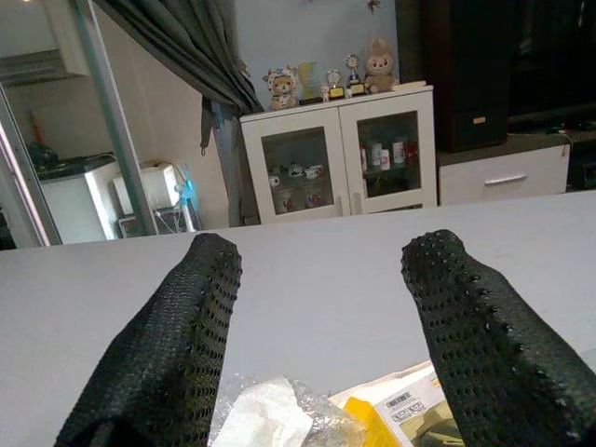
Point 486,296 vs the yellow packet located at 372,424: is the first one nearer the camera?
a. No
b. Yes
b
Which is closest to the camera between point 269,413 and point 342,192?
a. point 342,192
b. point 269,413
b
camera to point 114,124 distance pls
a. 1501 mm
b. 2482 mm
a
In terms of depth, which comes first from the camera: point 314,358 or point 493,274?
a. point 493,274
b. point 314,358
a
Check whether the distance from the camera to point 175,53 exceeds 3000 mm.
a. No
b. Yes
a
